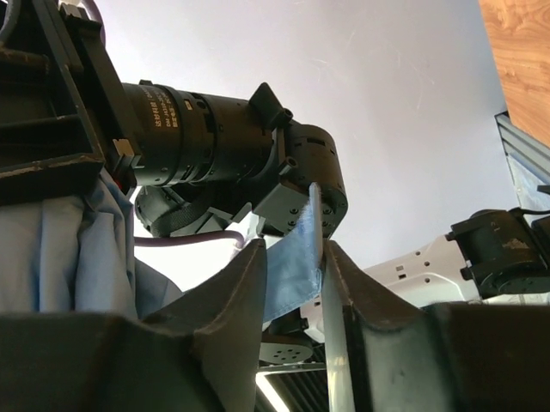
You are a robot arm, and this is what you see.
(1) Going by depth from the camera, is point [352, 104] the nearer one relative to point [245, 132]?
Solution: no
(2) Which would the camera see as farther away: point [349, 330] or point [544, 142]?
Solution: That would be point [544, 142].
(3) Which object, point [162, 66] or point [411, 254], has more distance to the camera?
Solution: I'd go with point [162, 66].
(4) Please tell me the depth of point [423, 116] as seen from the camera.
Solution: About 624 mm from the camera.
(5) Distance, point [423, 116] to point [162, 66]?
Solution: 464 mm
